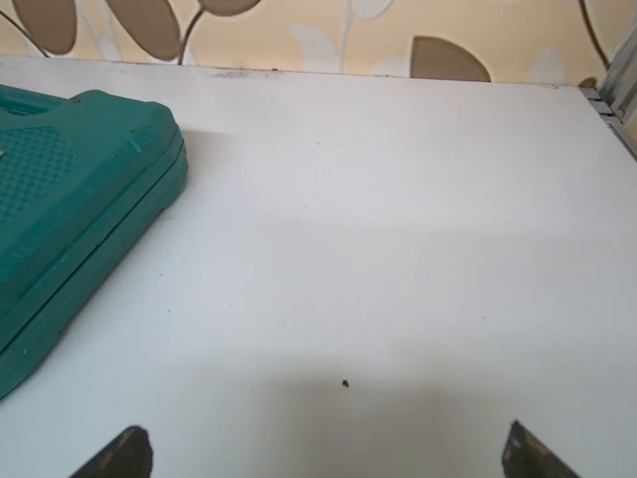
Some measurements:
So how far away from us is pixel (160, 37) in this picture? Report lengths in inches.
16.3 inches
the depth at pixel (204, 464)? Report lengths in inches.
5.9 inches
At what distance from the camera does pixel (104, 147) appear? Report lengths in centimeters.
20.6 centimeters
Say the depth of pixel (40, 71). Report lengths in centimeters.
39.9 centimeters
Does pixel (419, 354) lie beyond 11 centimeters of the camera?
yes
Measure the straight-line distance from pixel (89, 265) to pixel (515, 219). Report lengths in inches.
10.9 inches
